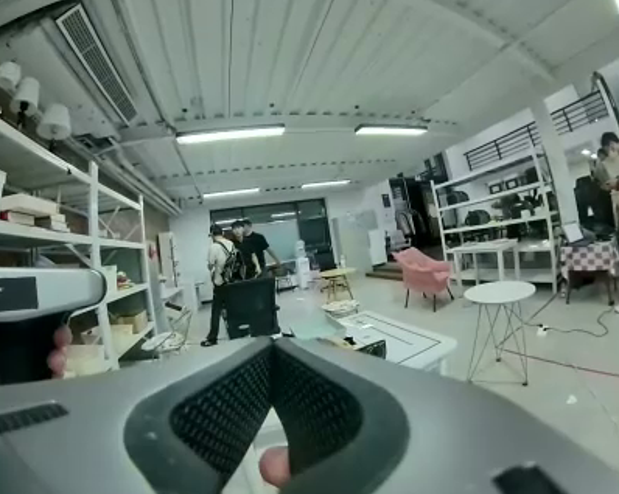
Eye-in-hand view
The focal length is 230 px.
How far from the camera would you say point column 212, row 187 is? 4.80 meters
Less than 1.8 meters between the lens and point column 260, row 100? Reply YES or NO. NO
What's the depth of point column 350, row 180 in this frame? 5.58 meters
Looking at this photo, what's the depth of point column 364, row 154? 4.76 meters
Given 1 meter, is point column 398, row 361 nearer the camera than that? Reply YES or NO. YES
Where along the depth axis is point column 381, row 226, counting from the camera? 6.24 meters
